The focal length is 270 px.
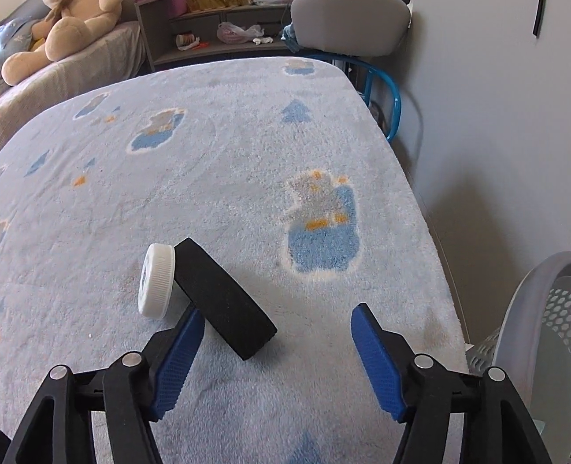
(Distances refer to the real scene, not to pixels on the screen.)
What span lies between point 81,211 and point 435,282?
272 millimetres

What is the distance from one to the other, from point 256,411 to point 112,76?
51.36 inches

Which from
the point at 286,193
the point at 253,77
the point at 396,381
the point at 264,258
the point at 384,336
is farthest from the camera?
the point at 253,77

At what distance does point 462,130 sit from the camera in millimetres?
496

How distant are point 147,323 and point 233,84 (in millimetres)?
306

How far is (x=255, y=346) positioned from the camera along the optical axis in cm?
10.3

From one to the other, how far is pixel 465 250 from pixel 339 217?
0.520m

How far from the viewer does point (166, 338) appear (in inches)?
3.28

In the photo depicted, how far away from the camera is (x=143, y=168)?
0.211 meters

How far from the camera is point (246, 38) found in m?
0.937

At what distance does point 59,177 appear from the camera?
8.48 inches

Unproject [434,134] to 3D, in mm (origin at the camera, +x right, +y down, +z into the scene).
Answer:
(404, -266, 619)

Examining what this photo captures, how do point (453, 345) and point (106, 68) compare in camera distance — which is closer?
point (453, 345)

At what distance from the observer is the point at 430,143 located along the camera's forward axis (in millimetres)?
647

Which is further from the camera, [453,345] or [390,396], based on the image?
[453,345]

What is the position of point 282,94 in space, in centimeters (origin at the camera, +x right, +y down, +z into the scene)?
(-0.3, -16.1, 28.8)

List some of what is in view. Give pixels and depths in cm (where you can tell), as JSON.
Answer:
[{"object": "black foam ring", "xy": [225, 298]}, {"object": "light blue blanket", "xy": [234, 154], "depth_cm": 21.7}, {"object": "grey perforated basket", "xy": [542, 295]}, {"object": "white round cap", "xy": [156, 279], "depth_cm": 11.2}, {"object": "cluttered shelf", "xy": [225, 18], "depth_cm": 103.7}, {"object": "grey chair", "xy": [348, 27], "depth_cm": 59.0}]

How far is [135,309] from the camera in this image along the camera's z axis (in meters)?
0.134
